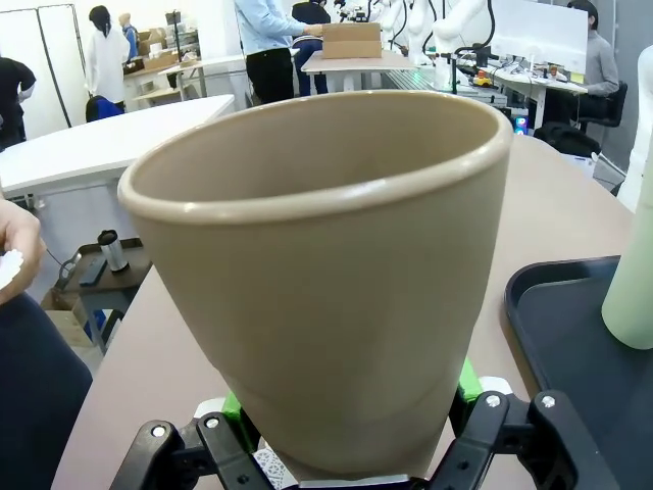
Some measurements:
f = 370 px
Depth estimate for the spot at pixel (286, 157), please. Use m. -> 0.11
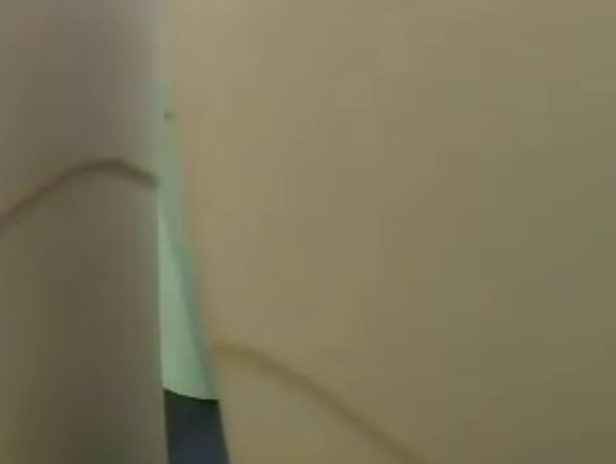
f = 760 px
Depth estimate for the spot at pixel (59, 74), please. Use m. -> 0.12
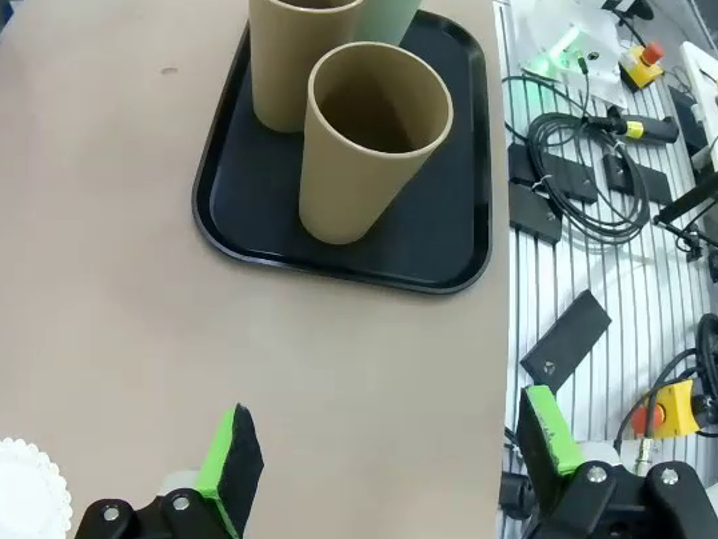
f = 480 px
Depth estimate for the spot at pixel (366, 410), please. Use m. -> 0.37
